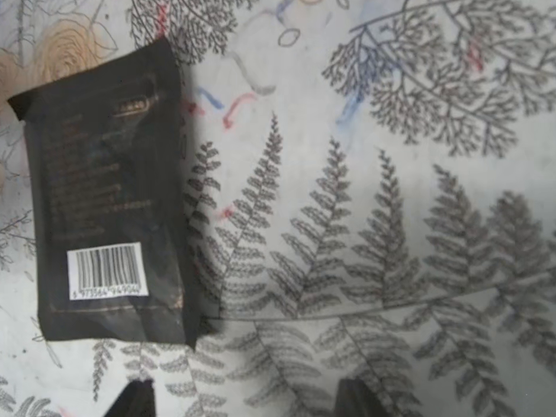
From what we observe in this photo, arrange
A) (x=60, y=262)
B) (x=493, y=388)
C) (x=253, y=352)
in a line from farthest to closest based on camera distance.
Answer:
(x=60, y=262) > (x=253, y=352) > (x=493, y=388)

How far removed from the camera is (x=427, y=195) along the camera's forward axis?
0.098 m

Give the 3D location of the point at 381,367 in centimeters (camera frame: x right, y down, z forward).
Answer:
(2.5, 3.6, 10.3)

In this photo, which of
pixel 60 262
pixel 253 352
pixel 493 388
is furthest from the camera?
pixel 60 262

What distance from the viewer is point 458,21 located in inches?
3.67

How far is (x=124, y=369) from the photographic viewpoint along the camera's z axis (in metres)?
0.134

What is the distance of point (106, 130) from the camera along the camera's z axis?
0.121 metres

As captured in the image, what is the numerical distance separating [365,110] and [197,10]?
60 mm

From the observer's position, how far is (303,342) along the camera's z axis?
11.1cm

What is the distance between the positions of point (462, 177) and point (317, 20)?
5.2cm

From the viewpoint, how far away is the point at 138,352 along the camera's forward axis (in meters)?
0.132

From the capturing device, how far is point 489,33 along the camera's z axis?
9.1 centimetres

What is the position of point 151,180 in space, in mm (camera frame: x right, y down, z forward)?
(-39, -8, 118)

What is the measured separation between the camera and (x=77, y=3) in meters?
0.137

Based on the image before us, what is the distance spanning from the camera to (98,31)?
133 mm

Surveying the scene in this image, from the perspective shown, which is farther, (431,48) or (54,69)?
(54,69)

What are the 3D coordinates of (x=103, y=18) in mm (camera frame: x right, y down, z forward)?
(-62, -63, 132)

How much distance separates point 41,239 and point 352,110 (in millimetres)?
118

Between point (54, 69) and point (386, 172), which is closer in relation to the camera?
point (386, 172)

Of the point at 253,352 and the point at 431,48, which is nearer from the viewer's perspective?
the point at 431,48

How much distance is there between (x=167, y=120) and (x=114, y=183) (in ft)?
0.088

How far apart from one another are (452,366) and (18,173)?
0.528 ft
